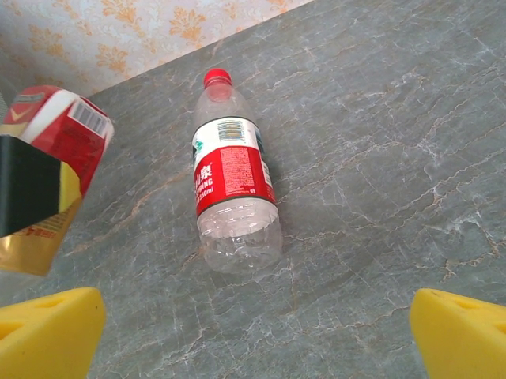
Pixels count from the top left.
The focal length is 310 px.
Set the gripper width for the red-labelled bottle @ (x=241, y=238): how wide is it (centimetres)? approximately 6.0 centimetres
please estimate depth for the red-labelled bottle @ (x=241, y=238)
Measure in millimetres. approximately 232 millimetres
